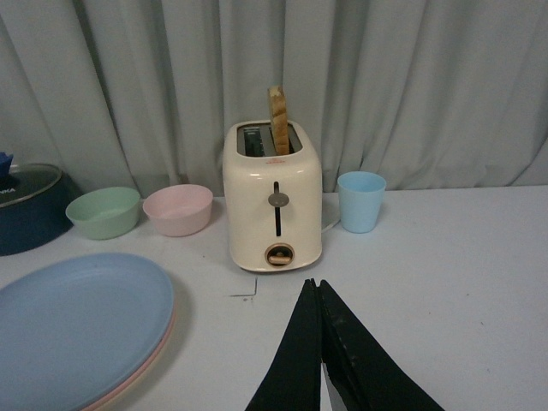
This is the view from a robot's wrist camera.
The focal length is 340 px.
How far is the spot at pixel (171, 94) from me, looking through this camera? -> roughly 56.0 cm
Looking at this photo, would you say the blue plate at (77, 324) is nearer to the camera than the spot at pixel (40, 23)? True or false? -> true
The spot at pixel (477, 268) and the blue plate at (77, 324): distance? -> roughly 53.7 cm
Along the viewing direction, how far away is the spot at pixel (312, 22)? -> roughly 48.7 cm
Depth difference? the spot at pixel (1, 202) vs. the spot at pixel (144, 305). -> roughly 8.4 cm
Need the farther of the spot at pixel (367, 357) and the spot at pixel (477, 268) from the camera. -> the spot at pixel (477, 268)
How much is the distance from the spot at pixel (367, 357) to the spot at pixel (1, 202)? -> roughly 61.5 cm
